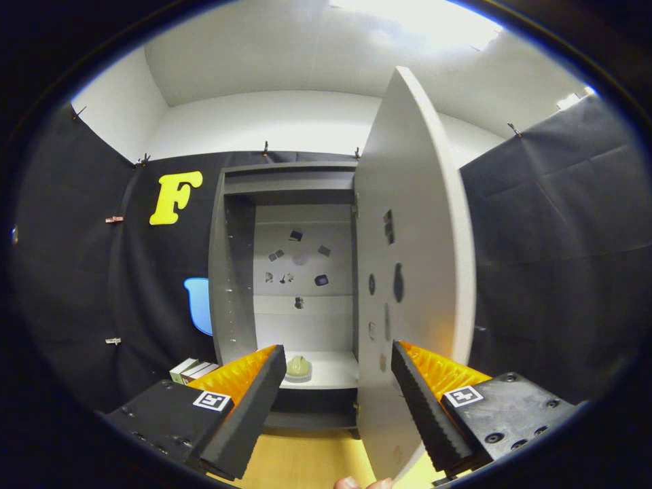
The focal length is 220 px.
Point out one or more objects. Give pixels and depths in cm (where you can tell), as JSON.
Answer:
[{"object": "cabinet shelf", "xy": [330, 373], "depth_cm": 52.7}, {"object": "yellow floor", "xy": [306, 462]}, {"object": "grey cabinet", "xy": [231, 272], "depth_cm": 58.3}]

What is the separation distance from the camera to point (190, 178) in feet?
3.010

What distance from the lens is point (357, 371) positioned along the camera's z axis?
0.537 m

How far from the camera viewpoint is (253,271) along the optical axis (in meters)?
0.782

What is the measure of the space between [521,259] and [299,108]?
1537 millimetres

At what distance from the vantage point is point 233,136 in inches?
41.71

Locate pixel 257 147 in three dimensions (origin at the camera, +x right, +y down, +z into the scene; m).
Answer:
(-0.371, -0.596, 1.055)

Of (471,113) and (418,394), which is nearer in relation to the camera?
(418,394)

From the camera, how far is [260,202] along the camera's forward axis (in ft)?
2.363

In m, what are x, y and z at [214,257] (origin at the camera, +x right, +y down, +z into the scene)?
(-0.265, 0.031, 0.481)

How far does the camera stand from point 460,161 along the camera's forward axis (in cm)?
127.7

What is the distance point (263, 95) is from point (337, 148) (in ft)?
2.635

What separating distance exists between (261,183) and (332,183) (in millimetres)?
182

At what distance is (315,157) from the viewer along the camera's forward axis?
1.003 metres

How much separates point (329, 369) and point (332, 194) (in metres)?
0.584

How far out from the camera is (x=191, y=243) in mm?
856

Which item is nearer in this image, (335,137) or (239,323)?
(239,323)

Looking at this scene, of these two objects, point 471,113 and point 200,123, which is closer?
point 200,123
